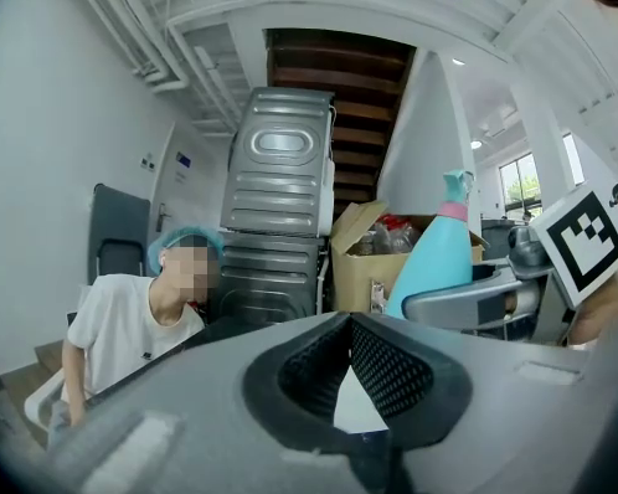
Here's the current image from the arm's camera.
Now find how far the surface at <180, 171> is from the bottle at <437, 261>.
around 2980 millimetres
Tell me the distance from the camera to the surface at <396, 171>.
around 1791 millimetres
How far are the surface at <396, 171> and the surface at <447, 235> from each other?
around 2013 millimetres
For this photo, is the bottle at <437, 261> or the surface at <400, 72> closer to the camera?
the bottle at <437, 261>
